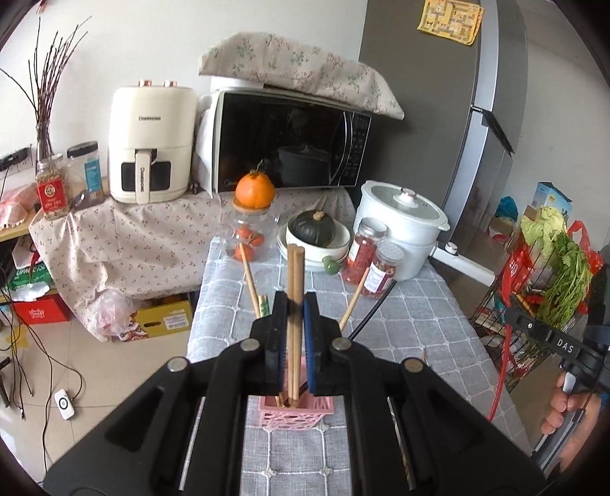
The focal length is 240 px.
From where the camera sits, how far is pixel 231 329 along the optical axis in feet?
1.172

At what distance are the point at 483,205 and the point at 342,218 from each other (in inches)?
24.91

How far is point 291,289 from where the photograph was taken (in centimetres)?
12.7

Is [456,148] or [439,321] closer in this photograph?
[439,321]

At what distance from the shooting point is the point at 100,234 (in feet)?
1.372

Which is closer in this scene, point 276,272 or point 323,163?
point 276,272

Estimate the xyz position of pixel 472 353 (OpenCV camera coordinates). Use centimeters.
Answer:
(38.1, 24.3, 34.9)

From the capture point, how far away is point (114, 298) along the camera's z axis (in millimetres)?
436

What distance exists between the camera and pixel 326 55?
0.424 m

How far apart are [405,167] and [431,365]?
2.096 ft

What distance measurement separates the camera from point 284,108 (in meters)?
0.480

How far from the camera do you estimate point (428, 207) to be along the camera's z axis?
0.519m

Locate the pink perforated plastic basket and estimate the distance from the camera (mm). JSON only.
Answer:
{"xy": [295, 413], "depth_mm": 192}

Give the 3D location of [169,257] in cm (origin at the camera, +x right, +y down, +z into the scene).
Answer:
(-33.4, 4.7, 56.4)

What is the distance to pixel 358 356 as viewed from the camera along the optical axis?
0.068m

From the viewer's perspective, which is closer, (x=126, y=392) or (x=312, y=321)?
(x=312, y=321)

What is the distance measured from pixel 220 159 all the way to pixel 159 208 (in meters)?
0.196

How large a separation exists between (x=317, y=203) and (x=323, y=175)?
10.2 centimetres
